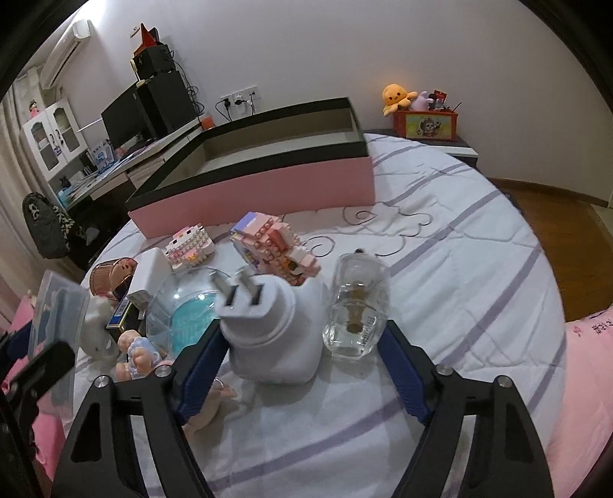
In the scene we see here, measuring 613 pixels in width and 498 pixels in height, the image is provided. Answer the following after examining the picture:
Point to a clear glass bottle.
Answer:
(356, 306)

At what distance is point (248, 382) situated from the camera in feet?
0.365

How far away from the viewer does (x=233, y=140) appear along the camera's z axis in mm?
358

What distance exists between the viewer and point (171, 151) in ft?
3.033

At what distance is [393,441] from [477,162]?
1.628 m

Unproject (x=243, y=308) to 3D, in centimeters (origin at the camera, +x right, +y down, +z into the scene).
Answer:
(-2.3, 1.8, 9.0)

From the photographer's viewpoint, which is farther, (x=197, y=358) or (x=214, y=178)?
(x=214, y=178)

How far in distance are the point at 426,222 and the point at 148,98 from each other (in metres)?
1.349

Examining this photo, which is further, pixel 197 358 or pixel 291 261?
pixel 291 261

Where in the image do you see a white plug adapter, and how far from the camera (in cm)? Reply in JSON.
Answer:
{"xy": [276, 329], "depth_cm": 9.1}

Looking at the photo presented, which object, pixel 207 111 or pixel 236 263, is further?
pixel 207 111

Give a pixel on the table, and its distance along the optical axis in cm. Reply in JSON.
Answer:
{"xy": [459, 268], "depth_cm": 12.4}

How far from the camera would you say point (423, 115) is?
0.832 m

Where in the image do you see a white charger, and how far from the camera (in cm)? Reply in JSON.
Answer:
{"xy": [149, 277], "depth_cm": 14.4}

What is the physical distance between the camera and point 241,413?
0.099 meters

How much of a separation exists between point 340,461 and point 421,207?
0.588ft

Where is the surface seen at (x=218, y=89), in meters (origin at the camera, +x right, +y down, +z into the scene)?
(-0.483, -0.998, 1.034)

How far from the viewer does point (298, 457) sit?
3.10 inches

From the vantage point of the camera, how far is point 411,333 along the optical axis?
108 millimetres

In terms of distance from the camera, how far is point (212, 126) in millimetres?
1136

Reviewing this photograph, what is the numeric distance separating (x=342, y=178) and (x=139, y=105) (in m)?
1.324
